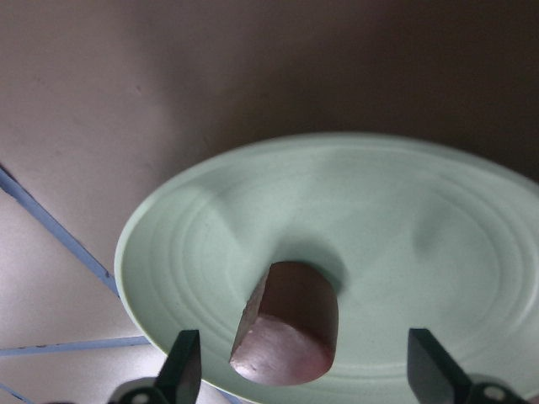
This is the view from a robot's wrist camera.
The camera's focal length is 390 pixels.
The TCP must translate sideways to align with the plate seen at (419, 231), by 5 cm to the right.
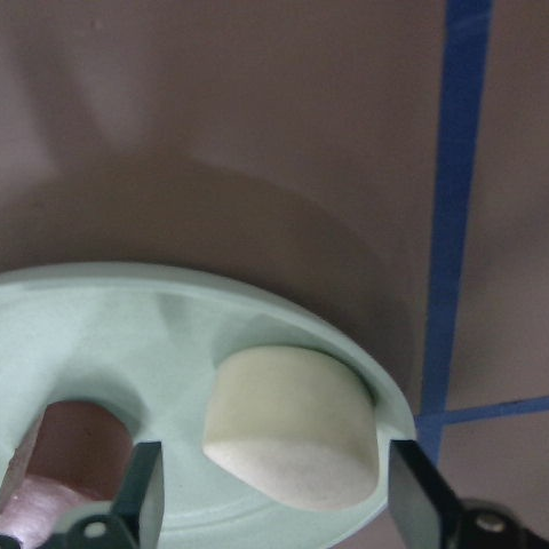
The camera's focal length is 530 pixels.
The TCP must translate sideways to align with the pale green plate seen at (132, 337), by 4 cm to the left.
